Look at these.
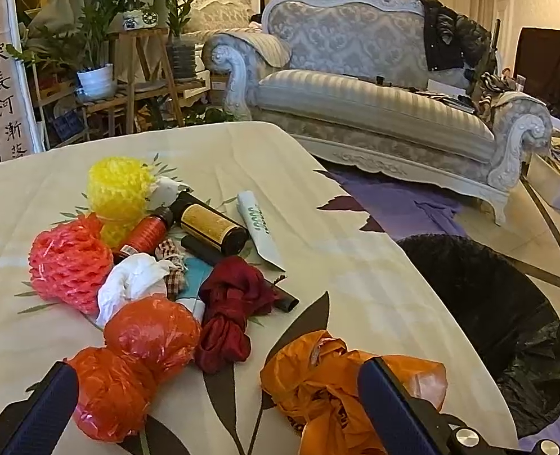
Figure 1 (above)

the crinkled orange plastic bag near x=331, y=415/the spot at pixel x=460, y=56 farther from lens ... spot at pixel x=460, y=56
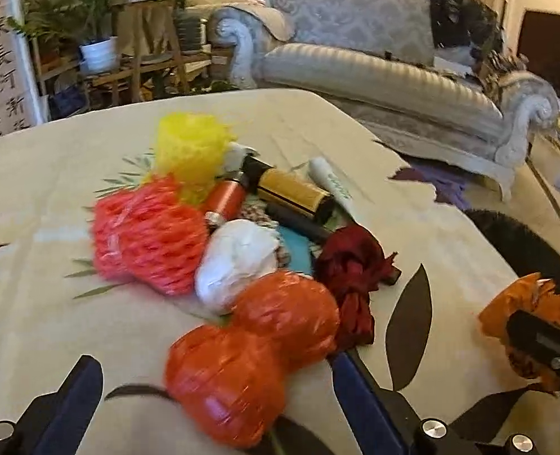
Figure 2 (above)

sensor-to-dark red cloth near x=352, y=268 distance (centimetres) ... 17.4
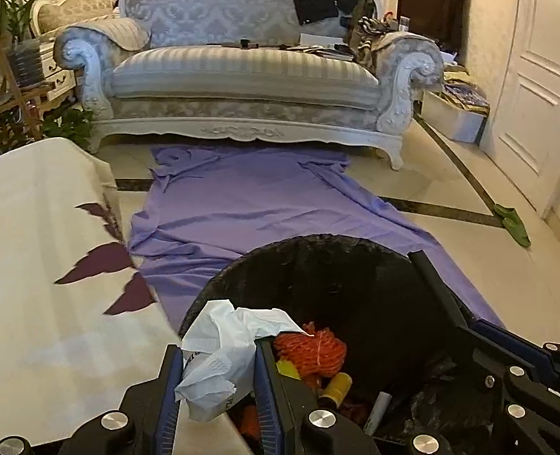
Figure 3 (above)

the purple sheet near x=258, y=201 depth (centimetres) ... 134.4
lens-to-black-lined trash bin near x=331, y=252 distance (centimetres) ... 33.3
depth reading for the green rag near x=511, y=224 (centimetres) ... 148.8
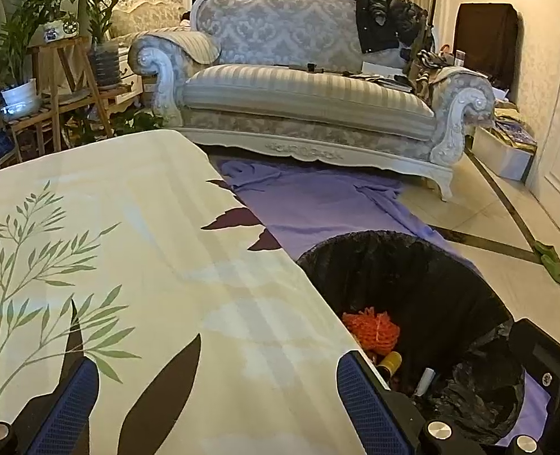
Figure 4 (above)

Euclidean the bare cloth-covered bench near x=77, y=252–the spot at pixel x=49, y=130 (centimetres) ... 144.4
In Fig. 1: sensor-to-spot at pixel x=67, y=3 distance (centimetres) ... 105.3
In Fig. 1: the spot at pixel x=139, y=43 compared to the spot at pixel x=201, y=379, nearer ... spot at pixel x=201, y=379
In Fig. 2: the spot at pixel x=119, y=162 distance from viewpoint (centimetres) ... 28.8
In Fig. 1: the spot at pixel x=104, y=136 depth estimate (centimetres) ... 148.2
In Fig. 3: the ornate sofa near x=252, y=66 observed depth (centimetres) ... 142.0
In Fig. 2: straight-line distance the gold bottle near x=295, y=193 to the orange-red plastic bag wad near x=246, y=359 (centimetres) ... 13.7
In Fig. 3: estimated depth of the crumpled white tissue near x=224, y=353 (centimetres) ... 9.6
